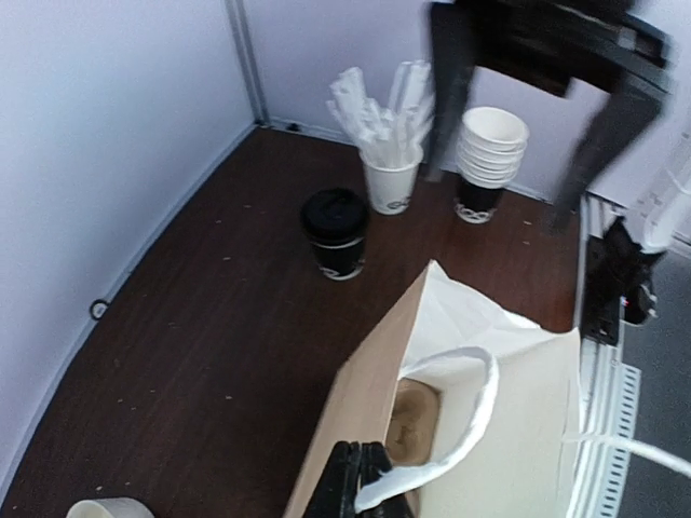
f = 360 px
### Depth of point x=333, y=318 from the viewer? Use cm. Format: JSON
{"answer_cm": 49.5}

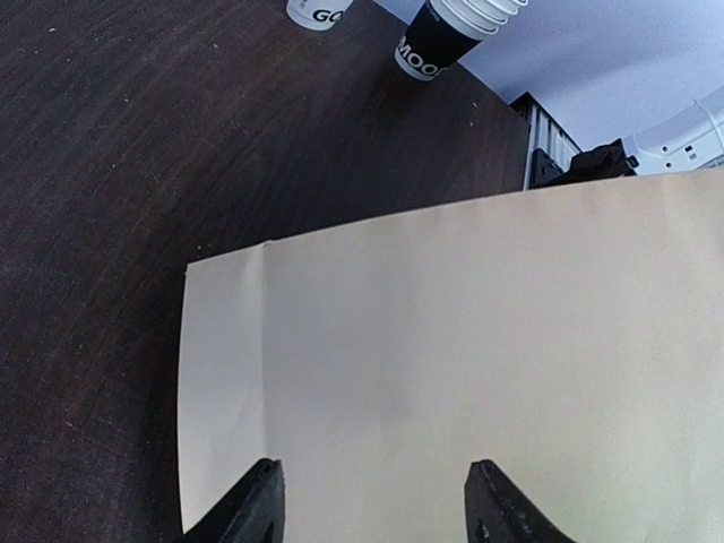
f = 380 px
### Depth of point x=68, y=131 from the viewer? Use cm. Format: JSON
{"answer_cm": 21.6}

